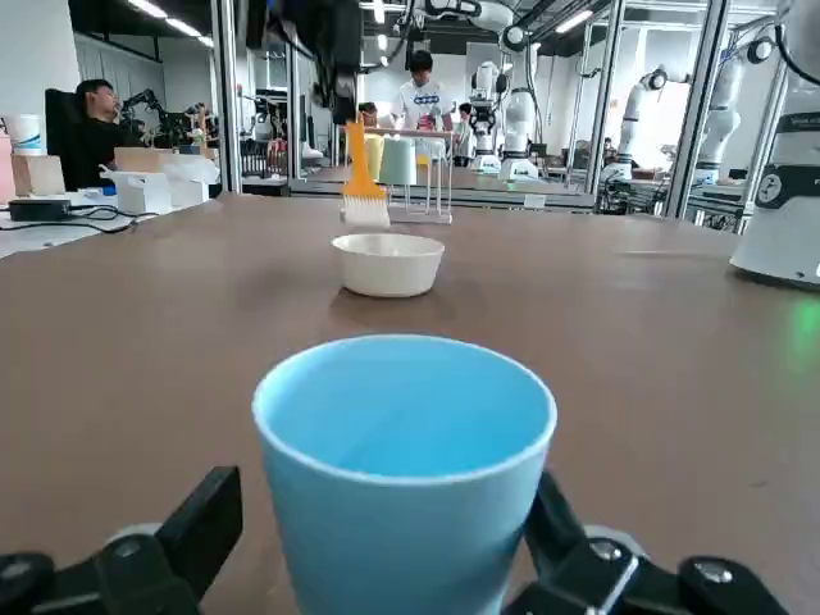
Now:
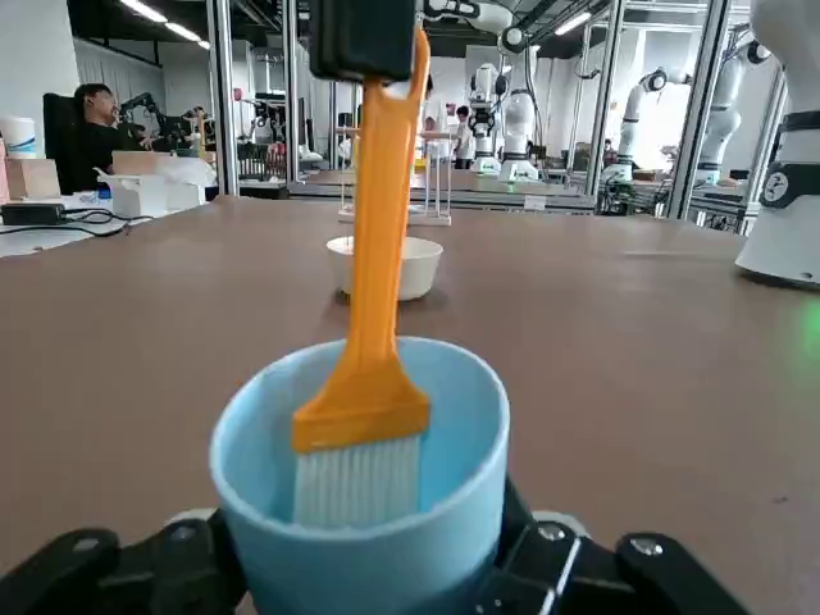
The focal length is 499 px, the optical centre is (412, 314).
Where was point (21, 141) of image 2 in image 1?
[26, 138]
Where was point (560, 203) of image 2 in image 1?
[560, 201]
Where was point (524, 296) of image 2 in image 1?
[523, 293]
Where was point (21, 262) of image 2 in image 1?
[30, 257]
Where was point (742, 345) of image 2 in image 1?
[733, 341]
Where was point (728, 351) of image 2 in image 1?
[719, 347]
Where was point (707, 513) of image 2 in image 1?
[692, 495]
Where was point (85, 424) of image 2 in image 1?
[107, 412]
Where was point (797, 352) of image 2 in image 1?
[785, 349]
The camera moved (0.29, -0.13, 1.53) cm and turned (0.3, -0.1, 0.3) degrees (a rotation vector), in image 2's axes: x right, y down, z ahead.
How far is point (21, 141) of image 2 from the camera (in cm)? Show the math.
Match in image 1: (26, 138)
Lens distortion: small
With the camera's turn undone = (26, 138) rotated by (-0.3, 0.1, -0.3) degrees = (27, 143)
Shift in x = 27 - 21 = 6 px, too small to triangulate
Estimated depth ~ 112.3 cm
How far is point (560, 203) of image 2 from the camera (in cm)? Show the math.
Match in image 1: (560, 201)
Lens distortion: small
With the camera's turn undone = (560, 201) rotated by (-0.3, 0.1, -0.3) degrees = (560, 203)
Shift in x = 560 - 560 = 0 px, too small to triangulate
Estimated depth ~ 197.5 cm
